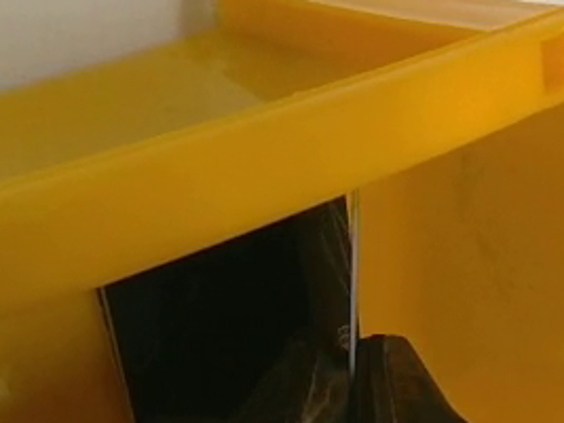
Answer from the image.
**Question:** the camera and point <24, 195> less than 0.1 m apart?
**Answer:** Yep.

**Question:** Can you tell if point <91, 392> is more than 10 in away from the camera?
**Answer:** Nope.

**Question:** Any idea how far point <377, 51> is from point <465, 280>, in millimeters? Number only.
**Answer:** 60

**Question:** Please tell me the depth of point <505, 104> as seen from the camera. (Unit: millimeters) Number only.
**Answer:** 107

